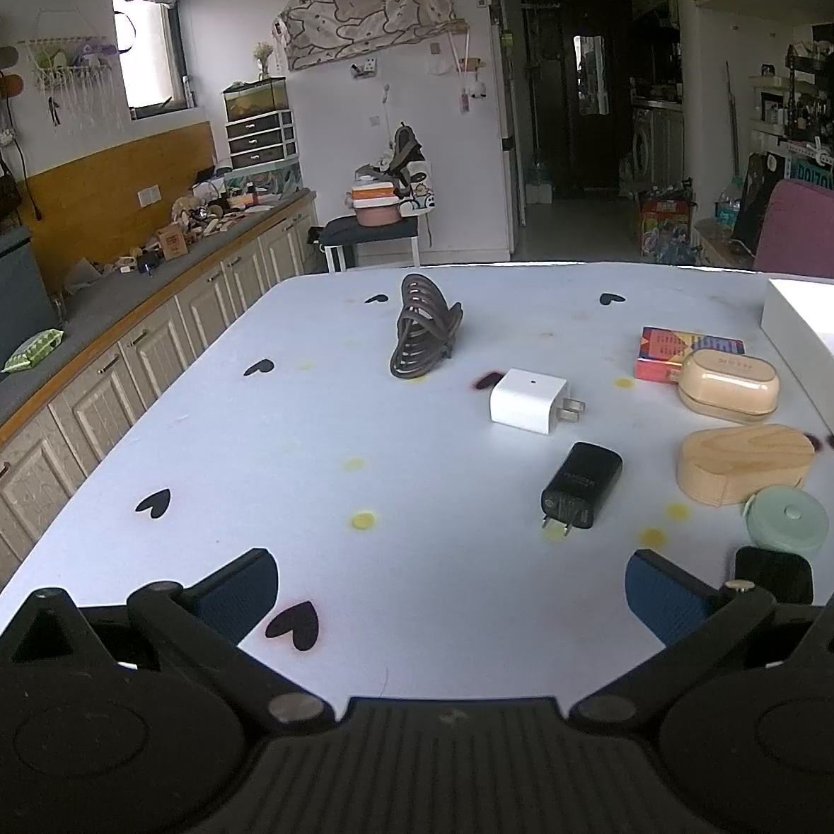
the black charger seen at <572, 500> width (real) - 29 millimetres
the white charger seen at <529, 401> distance to camera - 323 millimetres
